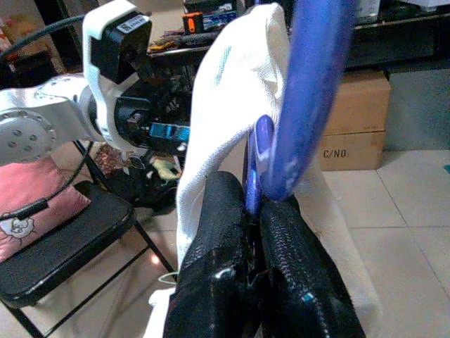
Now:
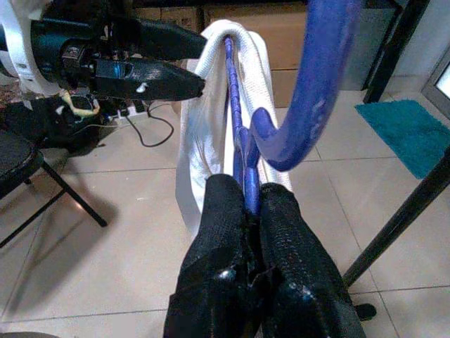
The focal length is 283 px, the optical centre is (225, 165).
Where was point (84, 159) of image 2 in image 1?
[166, 218]
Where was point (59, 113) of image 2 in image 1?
[149, 177]
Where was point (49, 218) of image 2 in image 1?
[134, 272]
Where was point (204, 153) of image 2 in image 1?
hidden
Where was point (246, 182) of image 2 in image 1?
on the gripper
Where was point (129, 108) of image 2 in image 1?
hidden
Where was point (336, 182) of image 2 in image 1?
[429, 253]
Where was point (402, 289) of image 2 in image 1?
out of view
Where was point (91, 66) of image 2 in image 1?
moved
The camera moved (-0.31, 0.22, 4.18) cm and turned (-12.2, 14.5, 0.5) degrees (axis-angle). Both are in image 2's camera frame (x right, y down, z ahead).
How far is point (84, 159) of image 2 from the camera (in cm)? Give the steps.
In image 1: (166, 218)
Lens distortion: small
Corrected for the turn = (166, 218) rotated by (12.2, -14.5, -0.5) degrees = (87, 160)
Disparity in x = 87 - 84 = 3 px, too small to triangulate
Depth by eye: about 120.1 cm
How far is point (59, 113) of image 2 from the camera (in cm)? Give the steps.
In image 1: (149, 177)
Lens distortion: small
Corrected for the turn = (149, 177) rotated by (12.2, -14.5, -0.5) degrees = (62, 115)
Disparity in x = 62 - 59 = 3 px, too small to triangulate
Depth by eye: about 115.3 cm
